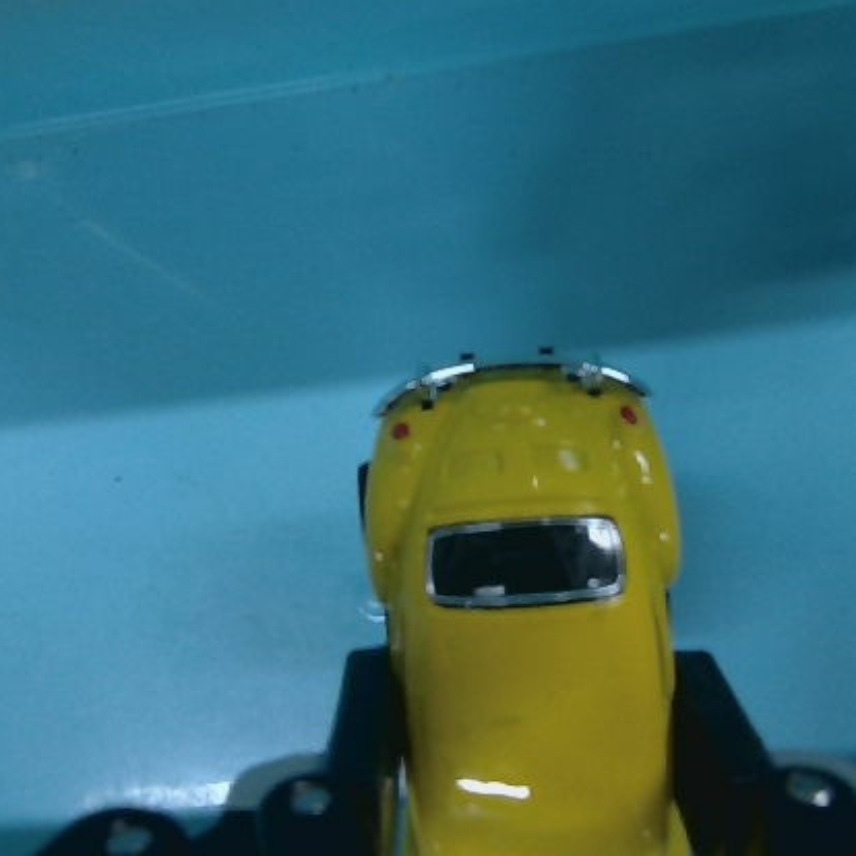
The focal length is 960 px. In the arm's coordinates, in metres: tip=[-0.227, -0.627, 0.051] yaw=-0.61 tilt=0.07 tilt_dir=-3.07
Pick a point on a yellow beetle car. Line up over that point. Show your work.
Yellow beetle car: at (522, 524)
Spot straight below the gripper: (529, 706)
Gap right in the image ≈ 0.000 m
Gap up in the image ≈ 0.039 m
Image right, in the arm's axes = (cos(yaw), sin(yaw)) = (cos(-0.61), sin(-0.61)) = (0.820, -0.573)
Image up, in the arm's axes = (-sin(yaw), cos(yaw)) = (0.573, 0.820)
Move = gap right × image right + gap up × image up = 0.000 × (0.820, -0.573) + 0.039 × (0.573, 0.820) = (0.022, 0.032) m
Goal = tip + move = (-0.227, -0.627) + (0.022, 0.032) = (-0.205, -0.595) m
Distance to move = √(0.022² + 0.032²) = 0.039 m
Lined up before the move (within 0.02 m)? 0.039 ≥ 0.02, so no
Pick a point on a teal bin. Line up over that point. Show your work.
Teal bin: at (172, 162)
Spot straight below the gripper: (529, 706)
Gap right in the image ≈ -0.070 m
Gap up in the image ≈ 0.094 m
Image right, in the arm's axes = (cos(yaw), sin(yaw)) = (cos(-0.61), sin(-0.61)) = (0.820, -0.573)
Image up, in the arm's axes = (-sin(yaw), cos(yaw)) = (0.573, 0.820)
Move = gap right × image right + gap up × image up = -0.070 × (0.820, -0.573) + 0.094 × (0.573, 0.820) = (-0.004, 0.117) m
Goal = tip + move = (-0.227, -0.627) + (-0.004, 0.117) = (-0.231, -0.510) m
Distance to move = √((-0.004)² + 0.117²) = 0.117 m
Lined up before the move (within 0.02 m)? 0.117 ≥ 0.02, so no
